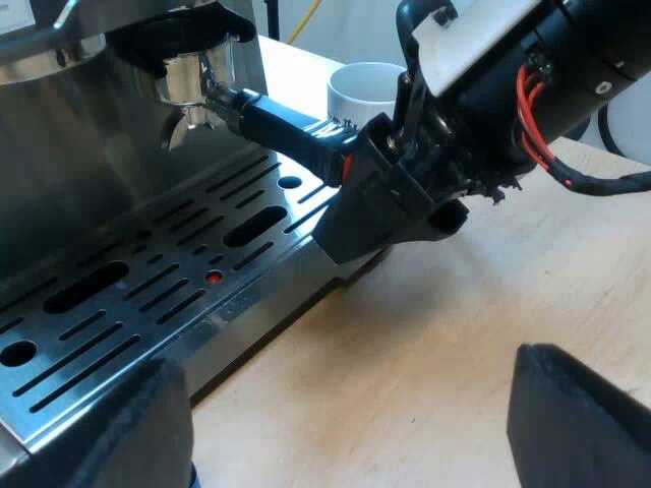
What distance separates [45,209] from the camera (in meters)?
0.38

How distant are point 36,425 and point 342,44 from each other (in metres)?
1.46

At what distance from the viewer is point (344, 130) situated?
31.9 centimetres

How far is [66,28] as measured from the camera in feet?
0.76

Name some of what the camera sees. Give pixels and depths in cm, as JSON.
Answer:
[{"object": "white mug", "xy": [361, 89], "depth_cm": 56.2}, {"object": "wooden table", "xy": [458, 305], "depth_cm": 45.7}, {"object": "metal holder", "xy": [188, 81], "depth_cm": 34.5}]

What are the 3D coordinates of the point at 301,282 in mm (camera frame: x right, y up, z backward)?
(-22, -15, -413)

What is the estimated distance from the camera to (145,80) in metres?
0.35

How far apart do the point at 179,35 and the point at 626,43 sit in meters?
0.22

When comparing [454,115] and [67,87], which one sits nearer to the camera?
[454,115]

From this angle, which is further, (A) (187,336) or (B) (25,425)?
(A) (187,336)

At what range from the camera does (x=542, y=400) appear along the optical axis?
10.4 centimetres

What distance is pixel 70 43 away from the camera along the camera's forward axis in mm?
236

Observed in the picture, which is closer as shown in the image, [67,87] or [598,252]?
[67,87]

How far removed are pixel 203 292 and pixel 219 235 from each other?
5.4cm

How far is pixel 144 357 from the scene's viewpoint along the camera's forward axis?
34.0 cm

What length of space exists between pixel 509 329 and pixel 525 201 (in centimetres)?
16.5

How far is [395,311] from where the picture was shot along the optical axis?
451 millimetres

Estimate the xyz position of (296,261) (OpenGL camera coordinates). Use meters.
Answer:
(-0.025, -0.002, -0.409)
